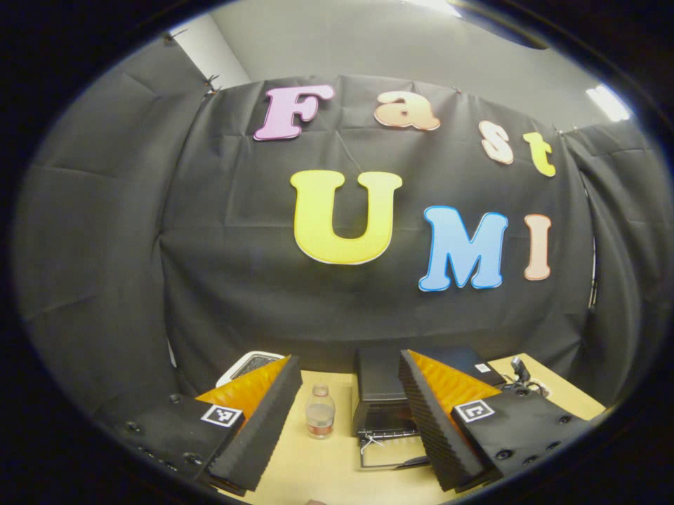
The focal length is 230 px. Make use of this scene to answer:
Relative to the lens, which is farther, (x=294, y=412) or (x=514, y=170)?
(x=514, y=170)

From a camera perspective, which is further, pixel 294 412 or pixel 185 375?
pixel 185 375

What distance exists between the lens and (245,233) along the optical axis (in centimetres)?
68.3

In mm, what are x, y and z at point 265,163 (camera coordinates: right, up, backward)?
(-245, 348, -687)

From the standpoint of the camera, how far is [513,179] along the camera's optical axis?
2.159 feet

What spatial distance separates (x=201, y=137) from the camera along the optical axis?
677mm

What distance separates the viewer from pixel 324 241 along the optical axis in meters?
0.69

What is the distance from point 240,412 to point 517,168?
1.10 meters

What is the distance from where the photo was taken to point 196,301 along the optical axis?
69.2cm

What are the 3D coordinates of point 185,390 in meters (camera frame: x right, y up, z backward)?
(-0.728, -0.733, -0.680)

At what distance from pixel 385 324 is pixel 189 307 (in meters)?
0.72

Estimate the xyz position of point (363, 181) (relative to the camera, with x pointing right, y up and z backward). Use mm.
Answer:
(83, 260, -685)

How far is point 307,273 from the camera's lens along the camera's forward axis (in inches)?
27.14

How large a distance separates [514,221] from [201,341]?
1353mm

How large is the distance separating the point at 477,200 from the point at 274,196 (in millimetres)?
707

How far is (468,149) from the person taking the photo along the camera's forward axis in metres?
0.66

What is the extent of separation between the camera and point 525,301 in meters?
0.68

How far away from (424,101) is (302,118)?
0.50 metres

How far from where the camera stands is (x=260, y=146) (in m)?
0.69

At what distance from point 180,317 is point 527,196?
60.00 inches
